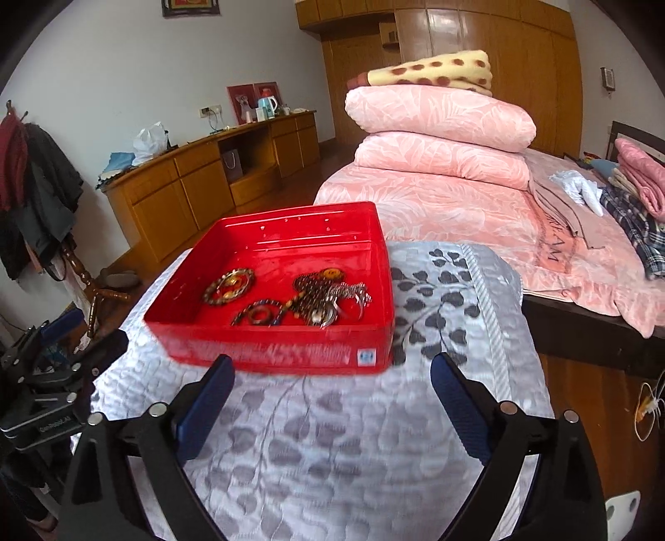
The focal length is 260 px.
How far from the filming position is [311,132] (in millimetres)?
2460

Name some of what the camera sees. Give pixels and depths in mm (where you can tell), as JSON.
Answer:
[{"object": "coat stand", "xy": [95, 290]}, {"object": "red plastic tray", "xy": [266, 346], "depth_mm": 198}, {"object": "watch", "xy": [321, 317], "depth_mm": 263}, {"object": "wooden sideboard", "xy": [200, 187], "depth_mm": 1487}, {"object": "gold ring", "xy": [230, 286]}, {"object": "silver quilted cloth", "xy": [333, 450], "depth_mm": 169}]

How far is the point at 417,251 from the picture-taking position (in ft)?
1.153

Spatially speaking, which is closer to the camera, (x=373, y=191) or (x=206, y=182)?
(x=373, y=191)

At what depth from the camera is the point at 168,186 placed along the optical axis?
1268 millimetres

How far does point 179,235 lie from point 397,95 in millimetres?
1485

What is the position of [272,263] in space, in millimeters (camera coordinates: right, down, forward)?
(-89, -30, 373)

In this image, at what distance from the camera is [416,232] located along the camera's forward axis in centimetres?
66.5

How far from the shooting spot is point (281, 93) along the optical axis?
2423mm

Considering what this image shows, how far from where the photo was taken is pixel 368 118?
2.406 feet

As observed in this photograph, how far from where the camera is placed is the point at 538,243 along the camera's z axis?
1.679 feet

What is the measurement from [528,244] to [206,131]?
2.419 meters

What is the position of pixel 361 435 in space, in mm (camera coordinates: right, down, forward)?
(23, 120, 176)

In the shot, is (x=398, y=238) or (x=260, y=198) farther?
(x=260, y=198)

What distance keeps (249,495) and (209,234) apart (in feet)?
1.108

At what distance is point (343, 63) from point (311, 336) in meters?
4.259

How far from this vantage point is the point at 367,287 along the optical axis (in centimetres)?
30.8

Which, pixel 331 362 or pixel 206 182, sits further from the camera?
pixel 206 182
